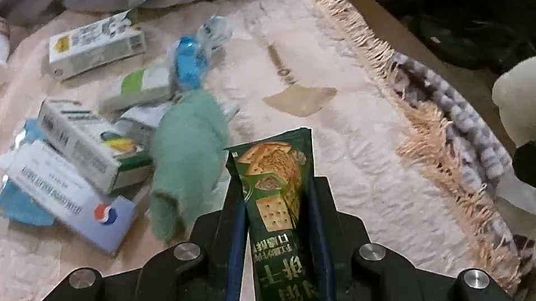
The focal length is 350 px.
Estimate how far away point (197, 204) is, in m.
0.186
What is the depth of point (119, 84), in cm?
32.0
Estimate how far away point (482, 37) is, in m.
1.266
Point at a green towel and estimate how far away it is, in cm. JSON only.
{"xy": [190, 142], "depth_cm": 21.1}
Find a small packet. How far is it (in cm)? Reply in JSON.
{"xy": [271, 170], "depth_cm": 11.7}
